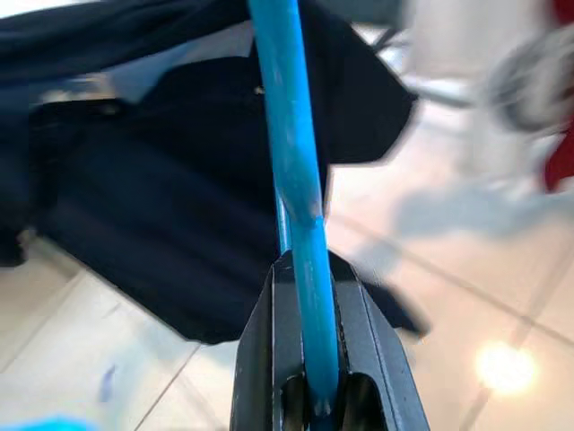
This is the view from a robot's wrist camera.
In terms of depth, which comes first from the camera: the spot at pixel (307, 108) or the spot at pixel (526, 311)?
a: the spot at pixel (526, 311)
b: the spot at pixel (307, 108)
b
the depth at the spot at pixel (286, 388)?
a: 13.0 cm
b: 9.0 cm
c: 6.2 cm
c
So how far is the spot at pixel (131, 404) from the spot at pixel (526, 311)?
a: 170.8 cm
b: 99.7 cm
b
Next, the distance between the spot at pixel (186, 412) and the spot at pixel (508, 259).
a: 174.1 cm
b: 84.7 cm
b
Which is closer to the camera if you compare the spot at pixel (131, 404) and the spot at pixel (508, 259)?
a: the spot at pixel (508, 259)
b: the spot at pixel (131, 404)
a
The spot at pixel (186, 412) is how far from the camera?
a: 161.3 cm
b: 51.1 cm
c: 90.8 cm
c
